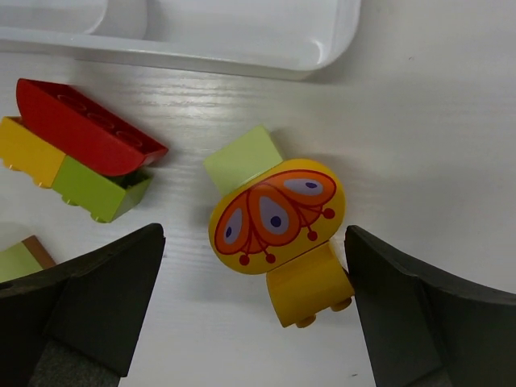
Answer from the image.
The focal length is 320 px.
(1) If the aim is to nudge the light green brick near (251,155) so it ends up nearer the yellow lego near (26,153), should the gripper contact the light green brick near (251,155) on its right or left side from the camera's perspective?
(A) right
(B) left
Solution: A
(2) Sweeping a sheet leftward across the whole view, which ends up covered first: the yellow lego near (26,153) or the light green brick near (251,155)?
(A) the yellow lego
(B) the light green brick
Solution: B
